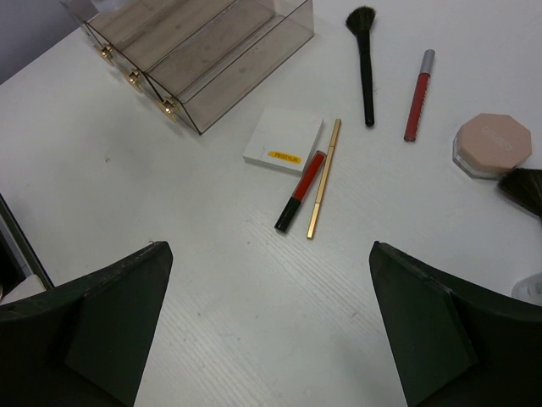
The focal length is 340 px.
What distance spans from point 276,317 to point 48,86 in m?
0.505

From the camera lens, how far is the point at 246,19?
1.522 ft

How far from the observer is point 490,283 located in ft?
0.989

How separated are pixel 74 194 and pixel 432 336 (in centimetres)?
45.0

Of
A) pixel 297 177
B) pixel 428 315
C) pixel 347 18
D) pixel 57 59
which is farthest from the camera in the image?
pixel 57 59

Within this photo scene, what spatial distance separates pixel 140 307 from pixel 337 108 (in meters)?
0.354

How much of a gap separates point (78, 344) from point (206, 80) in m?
0.439

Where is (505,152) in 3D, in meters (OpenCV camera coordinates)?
(0.230, -0.049, 0.320)

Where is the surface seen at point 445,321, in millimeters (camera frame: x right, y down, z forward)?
(44, 30, 82)

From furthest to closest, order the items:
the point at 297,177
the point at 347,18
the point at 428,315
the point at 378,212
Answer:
the point at 347,18, the point at 297,177, the point at 378,212, the point at 428,315

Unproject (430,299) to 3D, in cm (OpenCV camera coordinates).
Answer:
(4.4, 2.6, 8.9)

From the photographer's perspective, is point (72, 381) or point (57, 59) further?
point (57, 59)

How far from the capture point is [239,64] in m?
0.398

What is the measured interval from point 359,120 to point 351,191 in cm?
9.3

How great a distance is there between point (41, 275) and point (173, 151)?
213 millimetres

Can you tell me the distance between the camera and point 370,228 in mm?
342

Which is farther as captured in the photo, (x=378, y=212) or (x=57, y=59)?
(x=57, y=59)

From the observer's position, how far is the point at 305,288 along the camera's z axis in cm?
32.9

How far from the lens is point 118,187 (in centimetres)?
41.9

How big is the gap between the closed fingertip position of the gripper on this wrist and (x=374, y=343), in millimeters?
207

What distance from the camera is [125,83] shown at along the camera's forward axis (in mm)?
495

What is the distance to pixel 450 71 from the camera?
40.2cm

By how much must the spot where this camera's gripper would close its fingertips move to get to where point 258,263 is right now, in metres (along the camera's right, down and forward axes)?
(-0.010, 0.043, 0.199)

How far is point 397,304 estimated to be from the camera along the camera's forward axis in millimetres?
114

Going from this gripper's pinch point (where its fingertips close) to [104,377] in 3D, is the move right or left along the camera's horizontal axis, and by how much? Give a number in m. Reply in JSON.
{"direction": "left", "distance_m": 0.046}

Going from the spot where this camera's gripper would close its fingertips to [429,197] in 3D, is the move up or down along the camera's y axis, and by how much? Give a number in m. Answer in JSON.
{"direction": "up", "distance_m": 0.025}

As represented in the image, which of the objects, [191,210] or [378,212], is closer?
[378,212]
